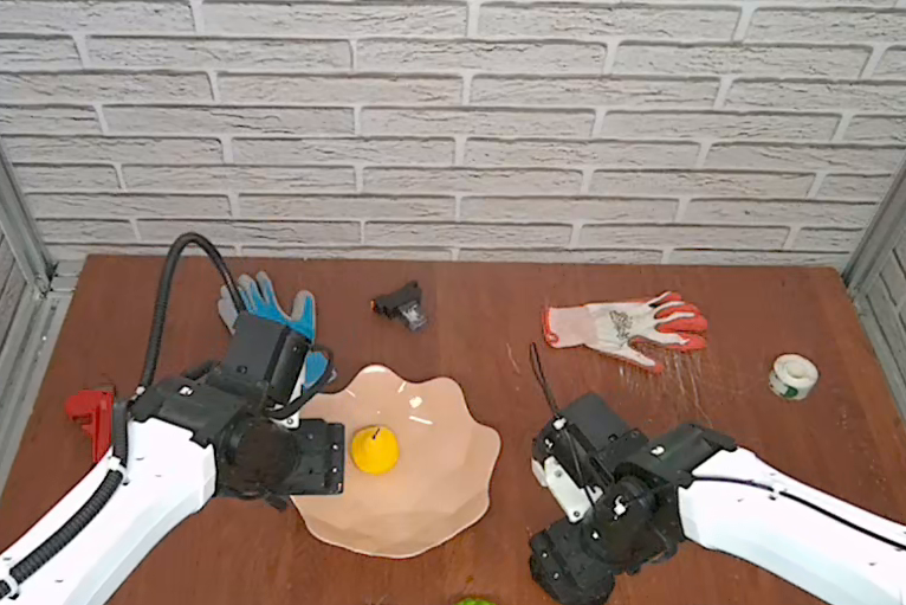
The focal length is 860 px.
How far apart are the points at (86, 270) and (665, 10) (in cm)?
85.1
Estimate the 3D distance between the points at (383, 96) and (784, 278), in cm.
64.7
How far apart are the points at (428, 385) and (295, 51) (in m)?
0.431
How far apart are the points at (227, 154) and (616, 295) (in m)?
0.577
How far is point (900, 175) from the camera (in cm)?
114.8
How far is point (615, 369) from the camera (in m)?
1.140
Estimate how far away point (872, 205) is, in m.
1.199
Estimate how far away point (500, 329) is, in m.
1.183
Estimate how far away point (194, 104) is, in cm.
107.9
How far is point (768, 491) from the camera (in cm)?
57.5
